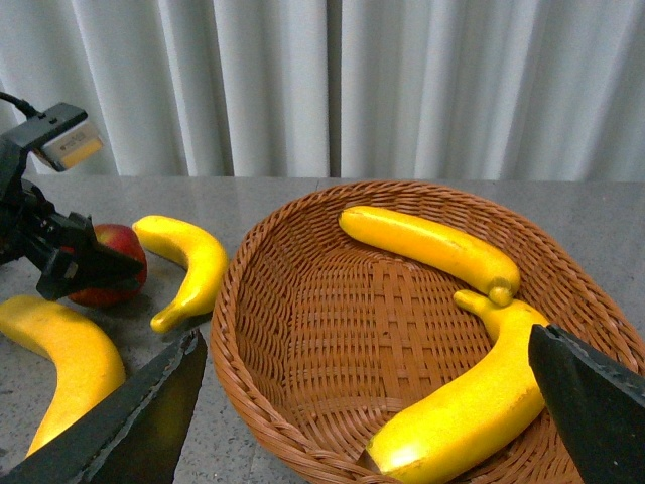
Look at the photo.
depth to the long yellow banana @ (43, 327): 29 cm
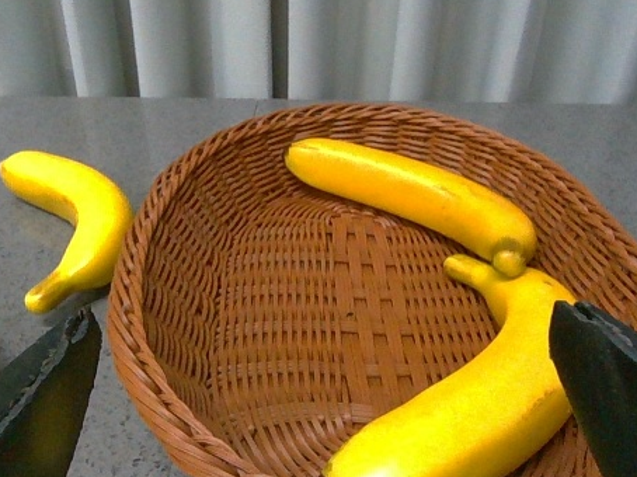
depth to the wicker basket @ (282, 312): 31 cm
